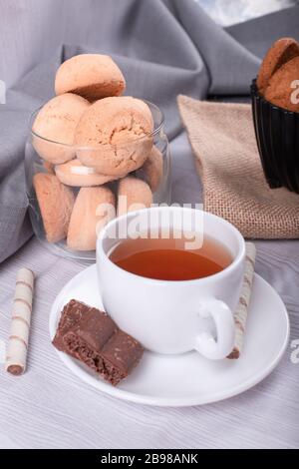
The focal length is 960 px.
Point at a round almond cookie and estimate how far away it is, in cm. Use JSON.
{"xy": [115, 135], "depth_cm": 69.4}
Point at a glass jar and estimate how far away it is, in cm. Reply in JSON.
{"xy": [81, 173], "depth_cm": 70.4}
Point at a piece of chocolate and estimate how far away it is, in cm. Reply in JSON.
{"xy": [97, 342], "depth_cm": 59.2}
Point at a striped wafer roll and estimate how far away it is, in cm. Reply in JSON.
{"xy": [243, 301], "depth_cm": 64.4}
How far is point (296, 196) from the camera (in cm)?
81.0
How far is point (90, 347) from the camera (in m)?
0.591
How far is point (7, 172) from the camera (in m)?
0.808
